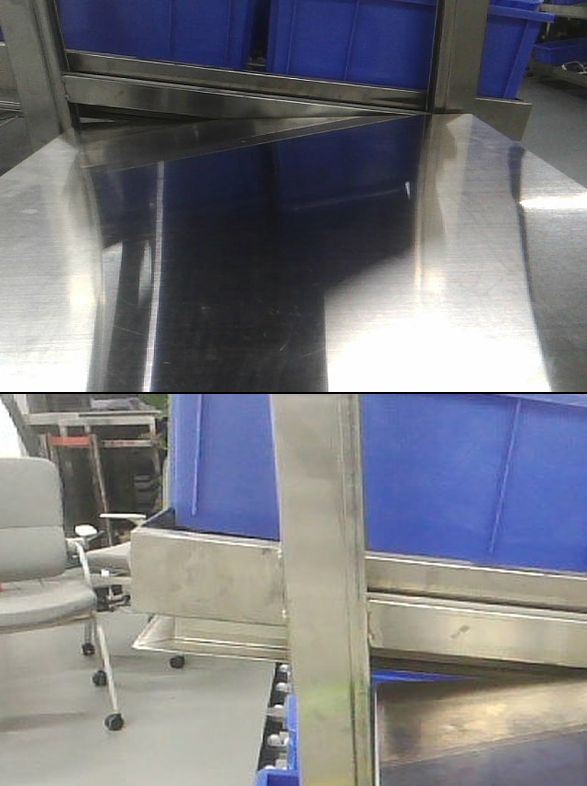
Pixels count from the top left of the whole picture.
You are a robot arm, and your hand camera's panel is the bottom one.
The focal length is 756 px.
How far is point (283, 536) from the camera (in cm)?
55.0
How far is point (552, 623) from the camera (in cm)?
61.7
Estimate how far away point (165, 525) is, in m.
0.69
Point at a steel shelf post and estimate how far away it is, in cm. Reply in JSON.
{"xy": [322, 568], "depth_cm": 55.6}
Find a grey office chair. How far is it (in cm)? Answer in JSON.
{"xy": [11, 568], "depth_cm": 268.1}
